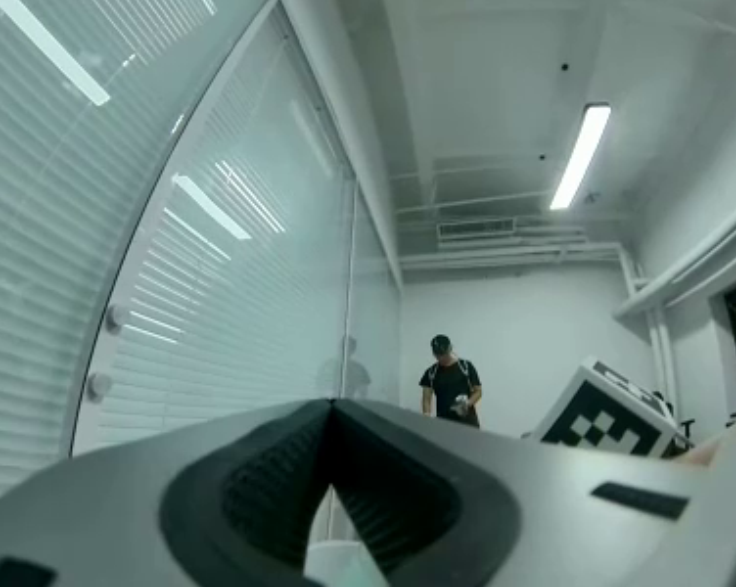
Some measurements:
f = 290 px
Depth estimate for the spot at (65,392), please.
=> 249 mm.
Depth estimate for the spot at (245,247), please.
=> 615 mm.
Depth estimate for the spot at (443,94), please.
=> 1681 mm.
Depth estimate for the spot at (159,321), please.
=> 397 mm.
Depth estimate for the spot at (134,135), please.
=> 321 mm.
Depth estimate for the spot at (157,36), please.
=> 313 mm.
